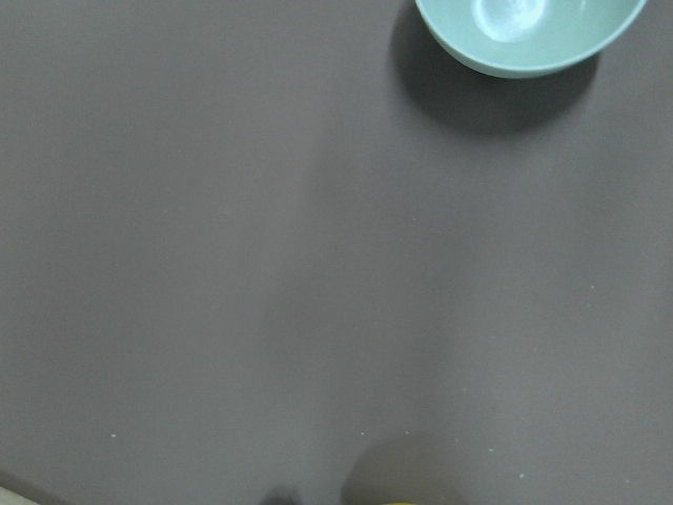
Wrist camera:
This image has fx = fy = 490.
The point at (303, 345) appears at a camera distance of 34.6 cm.
The z-distance from the camera to the point at (469, 428) is 32.4 cm.
In this image, the depth of the point at (408, 340) is roughly 33.3 cm.
